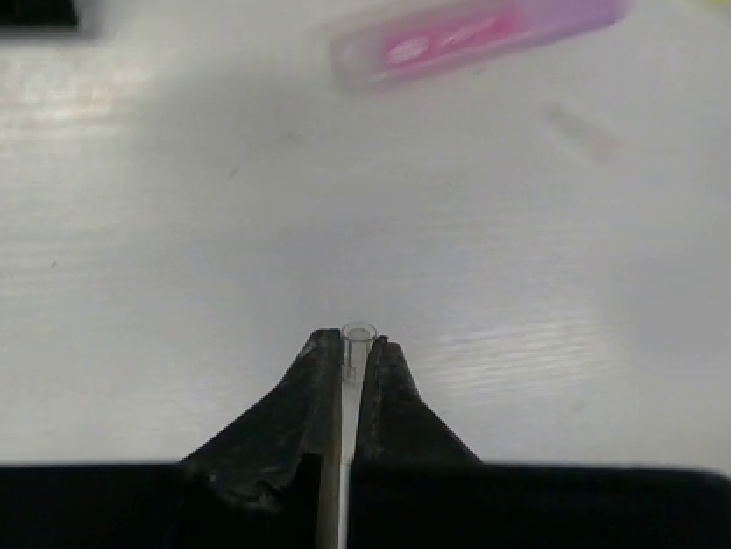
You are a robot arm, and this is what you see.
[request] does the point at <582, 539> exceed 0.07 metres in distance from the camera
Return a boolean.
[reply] false
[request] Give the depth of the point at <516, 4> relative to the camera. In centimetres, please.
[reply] approx. 24.8 centimetres
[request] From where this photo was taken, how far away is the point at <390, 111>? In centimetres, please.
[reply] approx. 26.1 centimetres
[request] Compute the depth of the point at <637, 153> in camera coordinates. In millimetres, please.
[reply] approx. 292 millimetres
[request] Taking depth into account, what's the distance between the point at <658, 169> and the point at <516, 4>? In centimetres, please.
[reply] approx. 10.2 centimetres
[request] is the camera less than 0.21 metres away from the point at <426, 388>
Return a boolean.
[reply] false
